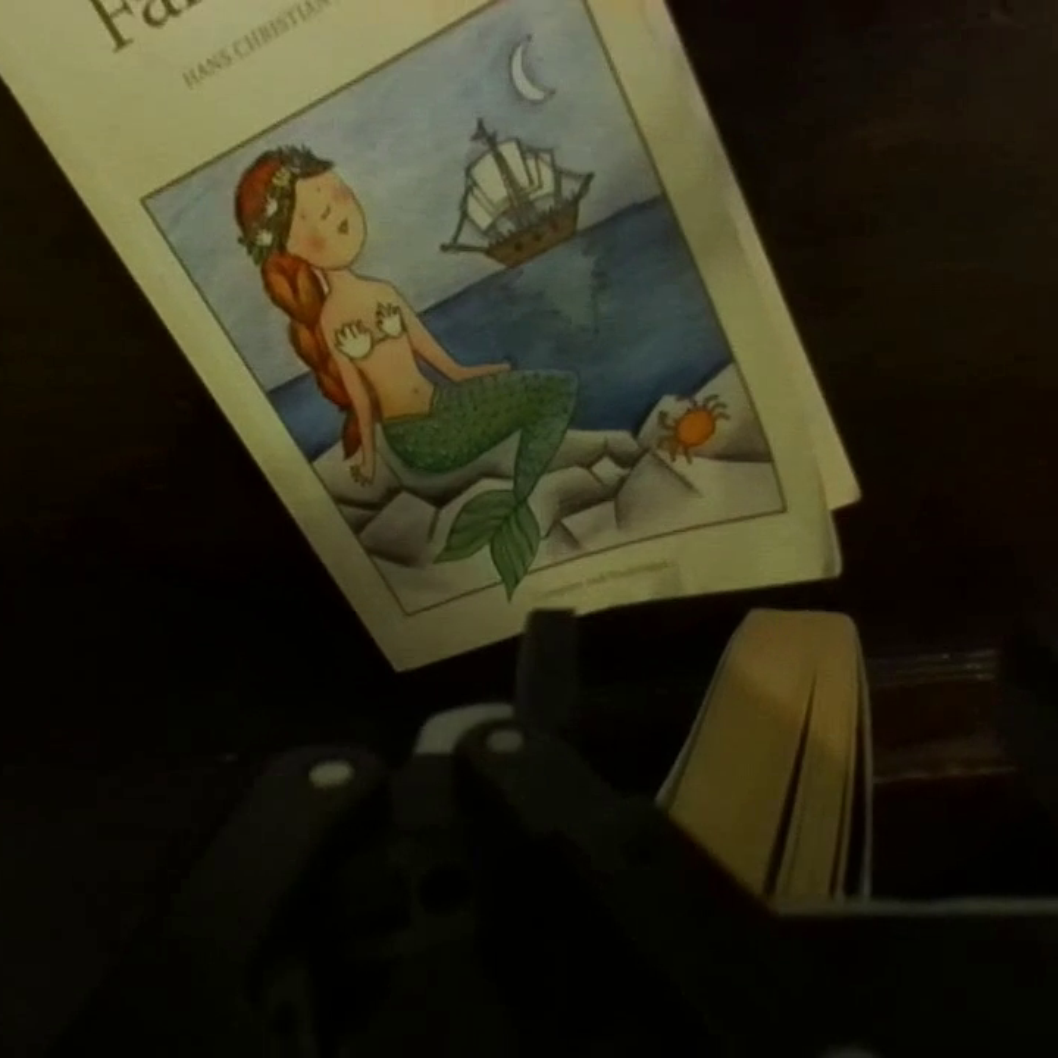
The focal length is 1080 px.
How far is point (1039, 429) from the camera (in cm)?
26.2
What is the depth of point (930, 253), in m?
0.24
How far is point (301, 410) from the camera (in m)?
0.25
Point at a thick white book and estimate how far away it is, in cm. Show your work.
Position in the image: (410, 193)
Edges: (195, 368), (724, 155)
Size in pixels = √((724 - 195)² + (368 - 155)²) = 570 px
Physical size ≈ 12.8 cm
Depth = focal length · physical size / size in pixels = 1080 · 12.8 / 570 = 24.3 cm
